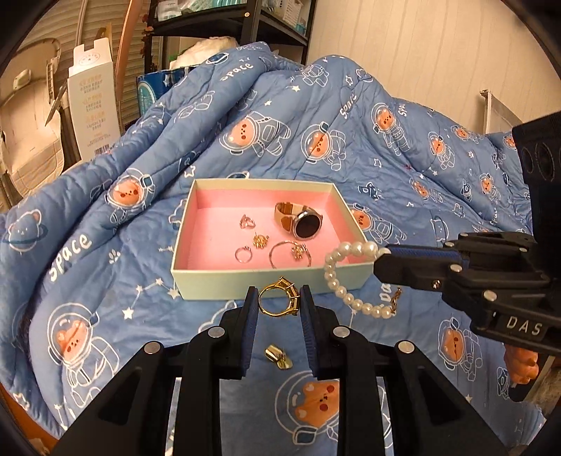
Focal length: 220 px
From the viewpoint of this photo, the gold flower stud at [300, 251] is 260 millimeters away.
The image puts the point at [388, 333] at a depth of 193 millimeters.
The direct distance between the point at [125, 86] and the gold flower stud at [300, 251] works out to 820 millimeters.
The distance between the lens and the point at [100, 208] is 198 millimeters.
